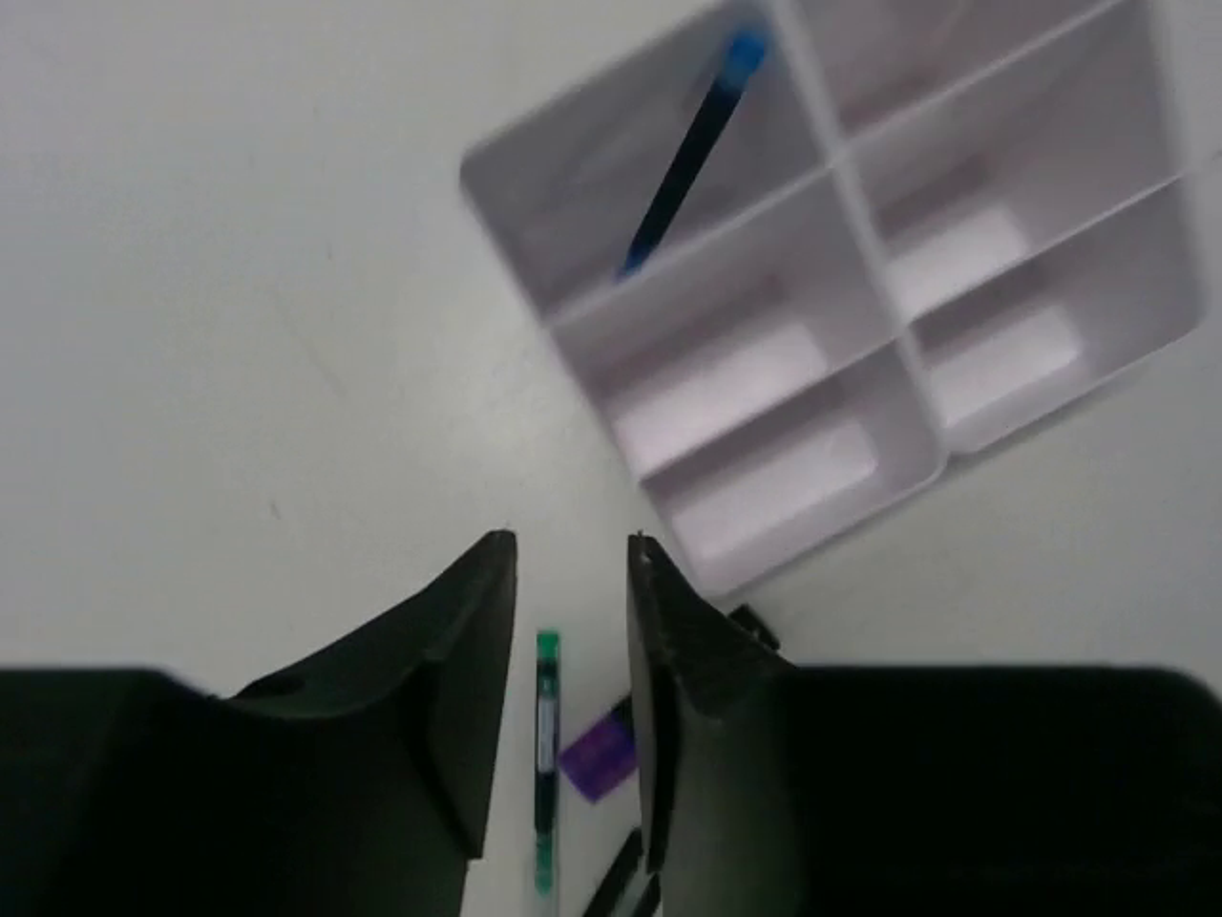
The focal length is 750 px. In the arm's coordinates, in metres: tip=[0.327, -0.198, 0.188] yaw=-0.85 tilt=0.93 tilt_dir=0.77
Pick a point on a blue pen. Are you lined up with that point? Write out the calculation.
Blue pen: pixel (749, 46)
Going straight down, the gripper lands at: (612, 523)
Error right in the picture ≈ 0.043 m
Error up in the picture ≈ 0.134 m
Picture right, in the arm's axes = (cos(yaw), sin(yaw)) = (cos(-0.85), sin(-0.85)) = (0.660, -0.751)
Picture up, in the arm's axes = (-sin(yaw), cos(yaw)) = (0.751, 0.660)
Move = error right · picture right + error up · picture up = 0.043 · (0.660, -0.751) + 0.134 · (0.751, 0.660) = (0.129, 0.056) m
Goal = tip + move = (0.327, -0.198) + (0.129, 0.056) = (0.456, -0.142) m
Distance to move = √(0.129² + 0.056²) = 0.141 m
Lined up (within 0.02 m)? 0.141 ≥ 0.02, so no
